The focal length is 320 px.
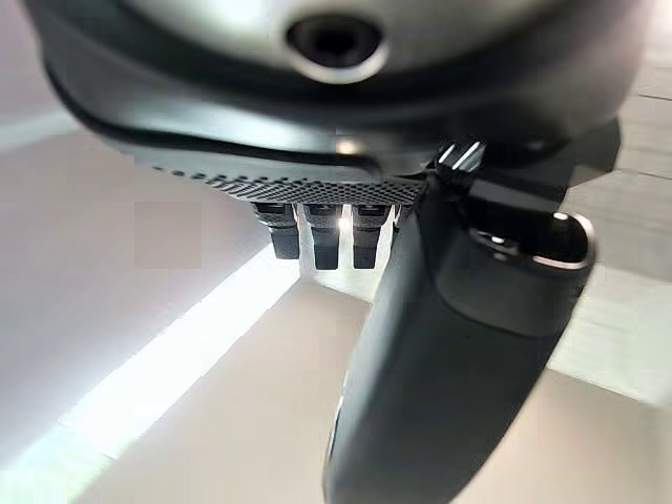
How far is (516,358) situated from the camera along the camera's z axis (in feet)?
0.20

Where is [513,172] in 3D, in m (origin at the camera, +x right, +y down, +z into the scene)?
(0.029, -0.016, 0.056)

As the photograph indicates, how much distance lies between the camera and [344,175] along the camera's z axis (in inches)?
2.69

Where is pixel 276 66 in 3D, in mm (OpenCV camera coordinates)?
(-11, -29, 47)

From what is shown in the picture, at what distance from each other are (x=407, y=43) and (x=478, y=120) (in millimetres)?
16

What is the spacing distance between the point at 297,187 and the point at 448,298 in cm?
4.7

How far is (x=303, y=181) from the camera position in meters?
0.07

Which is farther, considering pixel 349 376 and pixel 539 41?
pixel 349 376

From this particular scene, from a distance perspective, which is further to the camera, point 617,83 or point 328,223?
point 328,223

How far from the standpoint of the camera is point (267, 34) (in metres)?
0.04

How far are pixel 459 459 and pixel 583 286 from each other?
0.05 metres

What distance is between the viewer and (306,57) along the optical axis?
0.05m

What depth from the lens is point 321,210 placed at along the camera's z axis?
0.474ft

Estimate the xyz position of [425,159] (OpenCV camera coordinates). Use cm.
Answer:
(1.4, -2.0, 6.0)

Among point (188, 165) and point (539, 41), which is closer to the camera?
point (539, 41)

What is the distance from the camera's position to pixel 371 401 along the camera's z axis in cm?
7.7

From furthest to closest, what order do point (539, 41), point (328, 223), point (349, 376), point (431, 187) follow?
point (328, 223) → point (349, 376) → point (431, 187) → point (539, 41)

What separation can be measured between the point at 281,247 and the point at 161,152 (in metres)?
0.13

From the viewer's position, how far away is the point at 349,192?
88 millimetres

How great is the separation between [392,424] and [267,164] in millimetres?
66

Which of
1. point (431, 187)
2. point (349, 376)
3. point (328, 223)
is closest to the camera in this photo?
point (431, 187)

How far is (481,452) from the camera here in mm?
76

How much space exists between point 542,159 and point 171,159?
0.07 m
